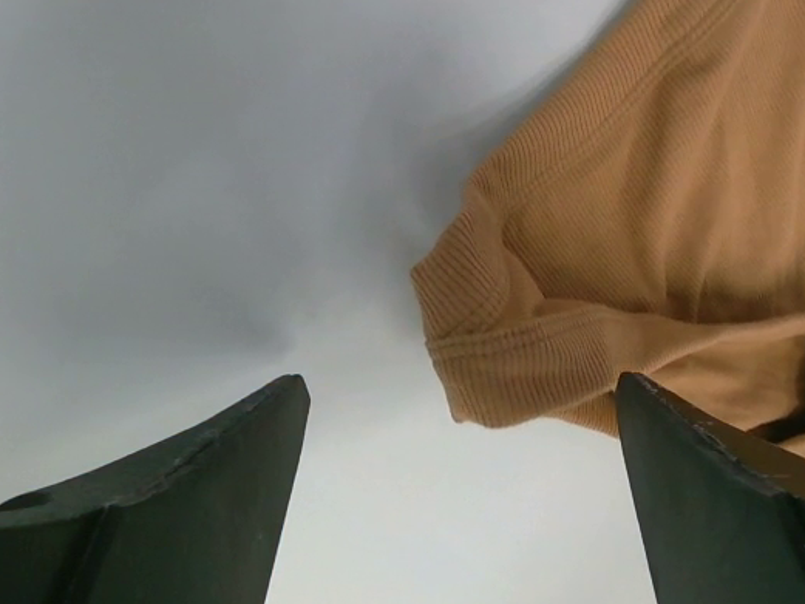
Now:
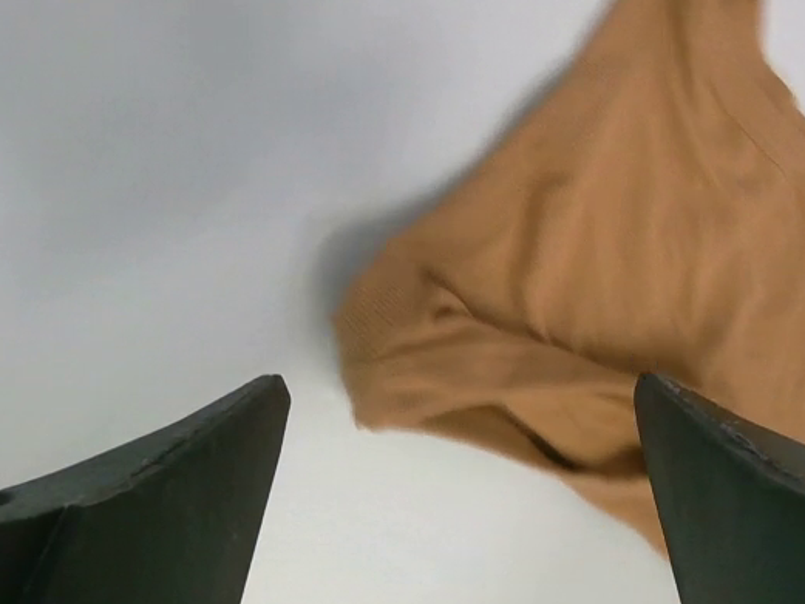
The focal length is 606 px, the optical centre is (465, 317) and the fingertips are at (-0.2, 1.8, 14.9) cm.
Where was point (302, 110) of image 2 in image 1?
out of view
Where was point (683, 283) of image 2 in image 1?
out of view
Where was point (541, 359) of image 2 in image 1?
[645, 327]
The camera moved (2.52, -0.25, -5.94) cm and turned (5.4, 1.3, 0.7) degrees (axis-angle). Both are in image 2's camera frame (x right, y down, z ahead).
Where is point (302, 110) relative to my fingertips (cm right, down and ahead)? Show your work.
Same point in image 1: out of view, so can't triangulate
Depth ≈ 19.4 cm
Right of the camera = (x - centre x) × depth / focal length = (302 - 465) × 19.4 / 606 = -5.2 cm
Down from the camera = (y - centre y) × depth / focal length = (110 - 317) × 19.4 / 606 = -6.6 cm
From the fingertips = (right, down, depth) - fingertips = (-5.2, -6.6, 19.4) - (-0.2, 1.8, 14.9) = (-5.0, -8.4, 4.5) cm
Between the fingers? no
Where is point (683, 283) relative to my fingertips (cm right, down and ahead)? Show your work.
Same point in image 1: out of view, so can't triangulate
Depth ≈ 29.8 cm
Right of the camera = (x - centre x) × depth / focal length = (683 - 465) × 29.8 / 606 = 10.7 cm
Down from the camera = (y - centre y) × depth / focal length = (283 - 317) × 29.8 / 606 = -1.7 cm
From the fingertips = (right, down, depth) - fingertips = (10.7, -1.7, 29.8) - (-0.2, 1.8, 14.9) = (10.9, -3.5, 14.9) cm
Between the fingers? no
